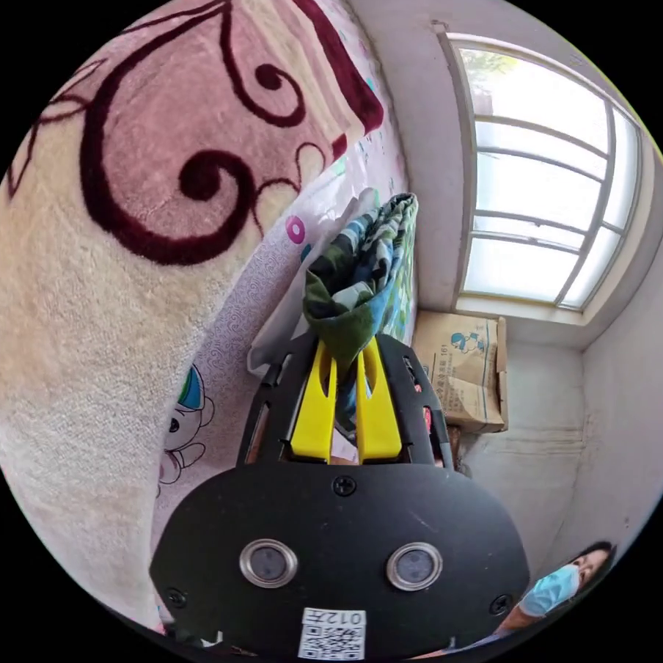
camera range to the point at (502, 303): 2.0 m
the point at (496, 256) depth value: 1.6 m
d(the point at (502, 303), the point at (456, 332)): 0.8 m
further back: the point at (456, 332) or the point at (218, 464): The point at (456, 332)
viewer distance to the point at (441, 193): 1.2 m
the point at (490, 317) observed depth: 2.0 m
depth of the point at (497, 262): 1.7 m
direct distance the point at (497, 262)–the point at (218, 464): 2.6 m
